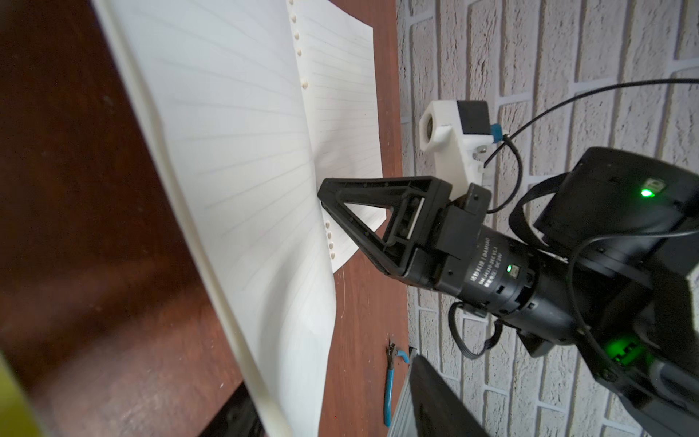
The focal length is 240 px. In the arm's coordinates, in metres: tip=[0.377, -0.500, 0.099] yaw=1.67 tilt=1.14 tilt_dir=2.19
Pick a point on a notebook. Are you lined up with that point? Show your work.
Notebook: pixel (248, 81)
Where the gripper would land, going straight down: (220, 324)
Gap right in the picture: about -0.018 m (measured in the arm's xy plane; from this camera angle, the point appears right of the landing spot)
Gap up in the picture: about 0.101 m
Picture right, in the arm's axes = (cos(yaw), sin(yaw)) = (cos(1.67), sin(1.67)) = (-0.099, 0.995)
Picture up, in the arm's axes = (-sin(yaw), cos(yaw)) = (-0.995, -0.099)
Move = gap right * picture right + gap up * picture up = -0.018 * (-0.099, 0.995) + 0.101 * (-0.995, -0.099) = (-0.099, -0.028) m
New position = tip + move = (0.377, -0.500) + (-0.099, -0.028) = (0.278, -0.528) m
Length of the move = sqrt((-0.099)^2 + (-0.028)^2) = 0.103 m
Lined up (within 0.02 m)? 0.103 >= 0.02, so no
